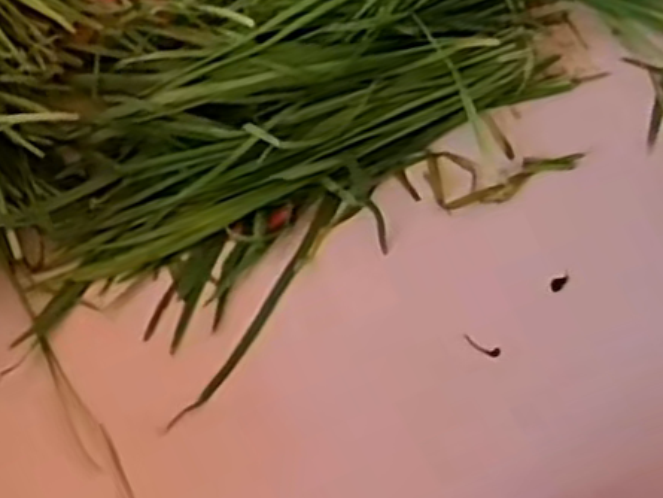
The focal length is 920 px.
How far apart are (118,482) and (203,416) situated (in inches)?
1.87

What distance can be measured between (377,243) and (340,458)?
0.109 m

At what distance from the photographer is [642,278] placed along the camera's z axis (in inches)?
18.16

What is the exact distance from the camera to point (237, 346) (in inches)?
17.39

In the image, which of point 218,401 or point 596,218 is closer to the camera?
point 218,401

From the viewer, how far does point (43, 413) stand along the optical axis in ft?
1.395

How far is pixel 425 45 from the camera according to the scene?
0.481 m

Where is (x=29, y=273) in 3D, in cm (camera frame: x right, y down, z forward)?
(-14.9, 1.2, 45.0)

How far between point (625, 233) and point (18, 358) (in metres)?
0.302

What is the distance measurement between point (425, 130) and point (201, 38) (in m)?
0.126

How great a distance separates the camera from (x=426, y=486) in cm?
41.0

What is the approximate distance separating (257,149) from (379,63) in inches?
3.09

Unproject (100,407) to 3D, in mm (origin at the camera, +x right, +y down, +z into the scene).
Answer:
(-108, 74, 427)

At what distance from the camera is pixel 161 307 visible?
1.473 feet

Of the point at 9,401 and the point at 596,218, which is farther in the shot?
the point at 596,218

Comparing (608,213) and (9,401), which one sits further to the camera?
(608,213)

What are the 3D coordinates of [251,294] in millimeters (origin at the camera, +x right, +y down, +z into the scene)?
(-40, 23, 455)

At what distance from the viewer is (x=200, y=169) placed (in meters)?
0.465

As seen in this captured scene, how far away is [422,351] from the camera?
445 millimetres

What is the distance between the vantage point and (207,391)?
430 mm

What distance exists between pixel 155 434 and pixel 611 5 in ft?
1.110
